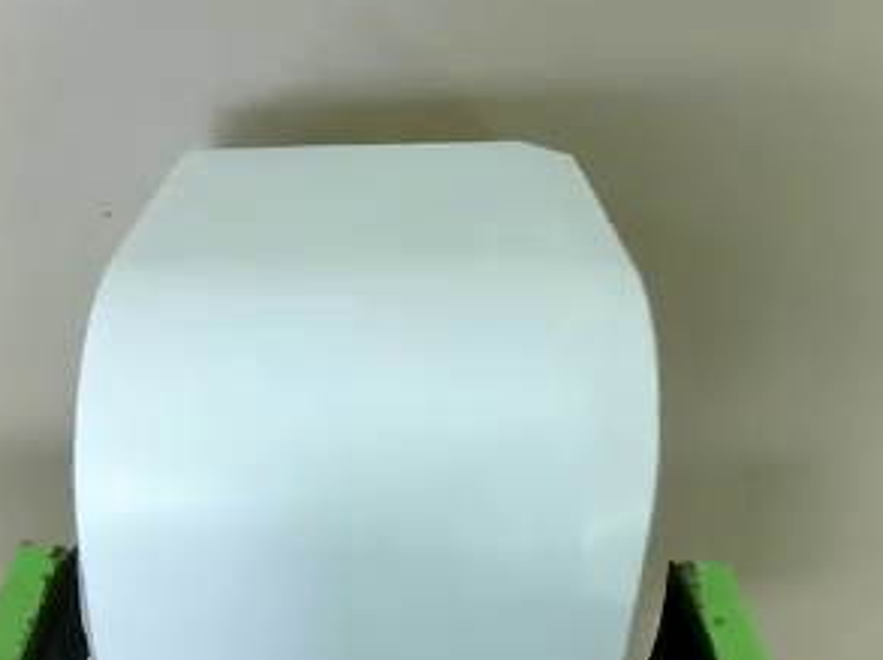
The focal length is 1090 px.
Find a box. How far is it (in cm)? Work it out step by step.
Position in the image: (366, 405)
Edge pixels: (76, 536), (649, 536)
Span in pixels = 649 - 76 = 573 px
True span ≈ 4.7 cm
Depth = focal length × true span / span in pixels = 1090 × 4.7 / 573 = 8.9 cm
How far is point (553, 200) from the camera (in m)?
0.101
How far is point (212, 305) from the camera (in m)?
0.087
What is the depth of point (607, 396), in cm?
8.3
